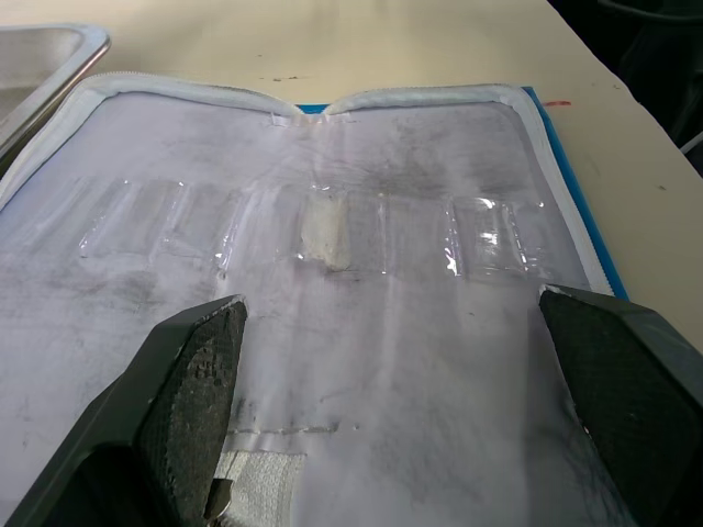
the depth at the point at (19, 301)? Roughly is fine. Answer in a sentence.
The camera is 10cm from the point at (19, 301).
the depth at the point at (570, 369)? Roughly is fine. Answer in a sentence.
The camera is 9cm from the point at (570, 369).
the depth at the point at (135, 270)? Roughly is fine. Answer in a sentence.
The camera is 11cm from the point at (135, 270).
the depth at the point at (176, 357)? Roughly is fine. Answer in a sentence.
The camera is 7cm from the point at (176, 357).
the depth at the point at (236, 209)? Roughly is fine. Answer in a sentence.
The camera is 13cm from the point at (236, 209).
